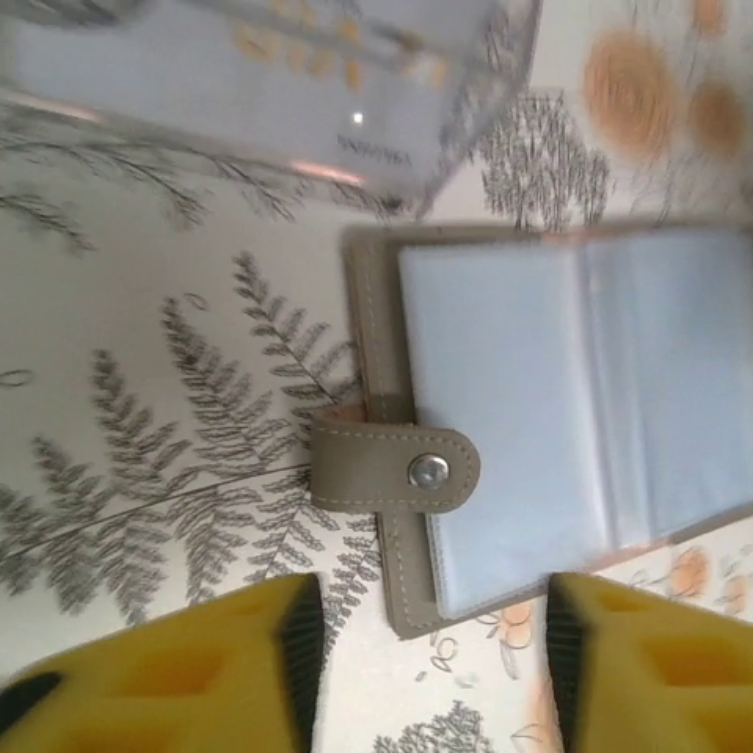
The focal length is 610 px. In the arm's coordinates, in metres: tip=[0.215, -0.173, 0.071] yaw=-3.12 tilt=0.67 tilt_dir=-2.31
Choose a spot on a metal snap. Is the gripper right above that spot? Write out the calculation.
Metal snap: pixel (430, 471)
Going straight down, the gripper lands at: (308, 524)
Error right in the image ≈ 0.024 m
Error up in the image ≈ 0.013 m
Image right, in the arm's axes = (cos(yaw), sin(yaw)) = (cos(-3.12), sin(-3.12)) = (-1.000, -0.022)
Image up, in the arm's axes = (-sin(yaw), cos(yaw)) = (0.022, -1.000)
Move = error right × image right + error up × image up = 0.024 × (-1.000, -0.022) + 0.013 × (0.022, -1.000) = (-0.024, -0.014) m
New position = tip + move = (0.215, -0.173) + (-0.024, -0.014) = (0.191, -0.187) m
Distance to move = √((-0.024)² + (-0.014)²) = 0.028 m
Lined up (within 0.02 m)? 0.028 ≥ 0.02, so no
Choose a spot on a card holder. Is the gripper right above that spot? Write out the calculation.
Card holder: pixel (590, 408)
Going straight down, the gripper lands at: (308, 524)
Error right in the image ≈ 0.083 m
Error up in the image ≈ 0.026 m
Image right, in the arm's axes = (cos(yaw), sin(yaw)) = (cos(-3.12), sin(-3.12)) = (-1.000, -0.022)
Image up, in the arm's axes = (-sin(yaw), cos(yaw)) = (0.022, -1.000)
Move = error right × image right + error up × image up = 0.083 × (-1.000, -0.022) + 0.026 × (0.022, -1.000) = (-0.082, -0.028) m
New position = tip + move = (0.215, -0.173) + (-0.082, -0.028) = (0.133, -0.201) m
Distance to move = √((-0.082)² + (-0.028)²) = 0.087 m
Lined up (within 0.02 m)? 0.087 ≥ 0.02, so no
